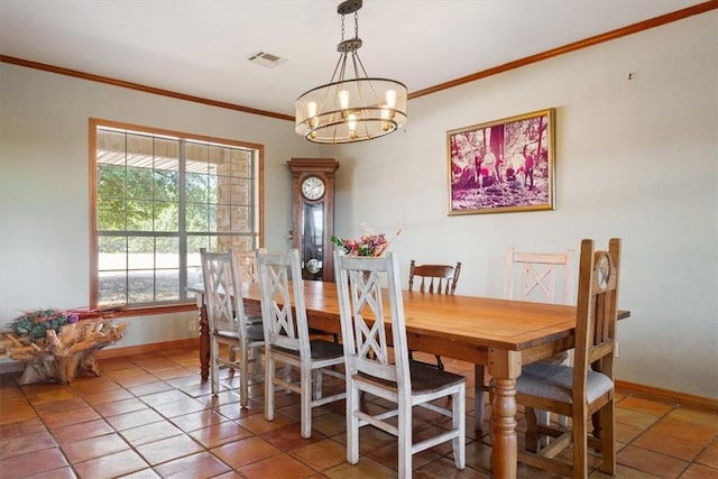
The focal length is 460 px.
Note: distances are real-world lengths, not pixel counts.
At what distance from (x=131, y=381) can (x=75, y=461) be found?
1.30 m

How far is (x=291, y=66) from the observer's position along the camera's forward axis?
153 inches

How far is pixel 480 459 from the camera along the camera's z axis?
2.21 meters

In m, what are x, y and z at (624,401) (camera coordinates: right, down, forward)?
(1.75, 1.07, 3.03)

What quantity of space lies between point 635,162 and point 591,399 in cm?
203

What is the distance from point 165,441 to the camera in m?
2.40

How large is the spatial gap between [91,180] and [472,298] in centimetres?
345

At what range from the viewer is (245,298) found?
3010 mm

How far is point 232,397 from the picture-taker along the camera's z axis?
3.09 m

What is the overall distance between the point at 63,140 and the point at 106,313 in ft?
5.03

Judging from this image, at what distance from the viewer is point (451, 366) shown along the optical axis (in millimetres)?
3889

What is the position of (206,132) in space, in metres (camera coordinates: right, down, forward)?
(-1.59, -1.12, 4.80)

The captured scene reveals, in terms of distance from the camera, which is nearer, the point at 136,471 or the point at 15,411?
the point at 136,471

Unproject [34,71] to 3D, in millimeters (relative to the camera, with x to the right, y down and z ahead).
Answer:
(-2700, -1399, 3811)

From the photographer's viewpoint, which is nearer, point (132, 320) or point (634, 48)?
point (634, 48)

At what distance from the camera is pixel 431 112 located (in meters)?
4.46

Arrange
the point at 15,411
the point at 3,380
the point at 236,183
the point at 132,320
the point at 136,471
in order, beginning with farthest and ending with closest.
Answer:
the point at 236,183, the point at 132,320, the point at 3,380, the point at 15,411, the point at 136,471

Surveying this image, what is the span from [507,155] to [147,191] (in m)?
3.39

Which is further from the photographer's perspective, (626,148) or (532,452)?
(626,148)

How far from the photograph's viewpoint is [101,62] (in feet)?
12.4

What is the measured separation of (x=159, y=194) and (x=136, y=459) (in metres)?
2.95

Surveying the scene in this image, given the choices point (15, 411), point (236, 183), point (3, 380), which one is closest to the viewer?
point (15, 411)

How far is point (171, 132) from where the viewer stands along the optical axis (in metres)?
4.56
